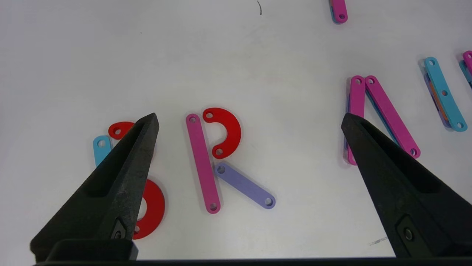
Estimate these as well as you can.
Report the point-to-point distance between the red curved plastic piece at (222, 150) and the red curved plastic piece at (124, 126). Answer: 131 mm.
